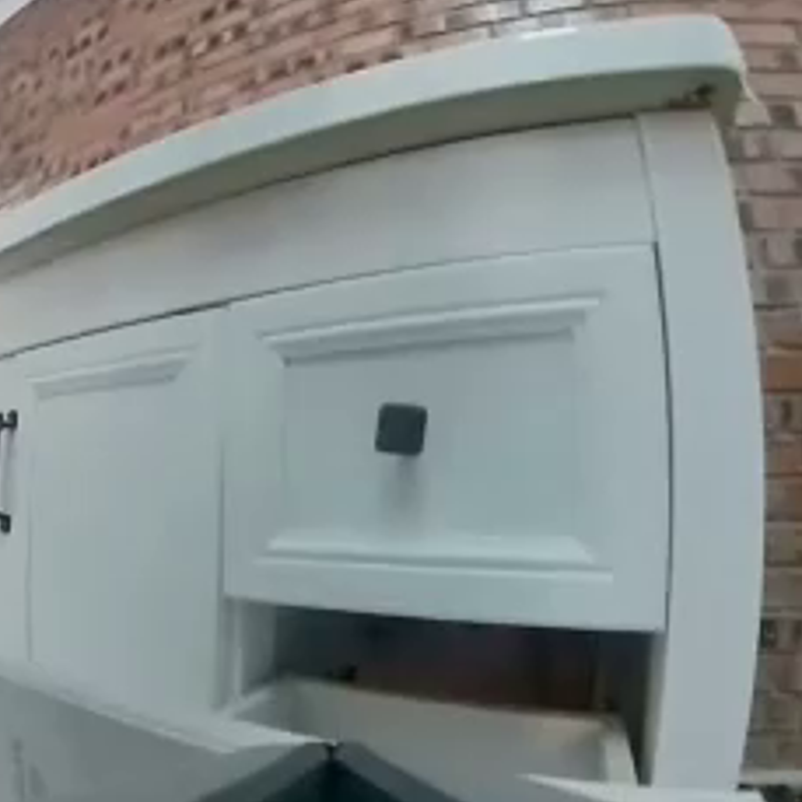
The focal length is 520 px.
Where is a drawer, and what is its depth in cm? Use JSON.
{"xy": [439, 439], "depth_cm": 31.9}
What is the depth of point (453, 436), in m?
0.316
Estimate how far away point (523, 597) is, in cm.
28.7
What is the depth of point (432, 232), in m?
0.323
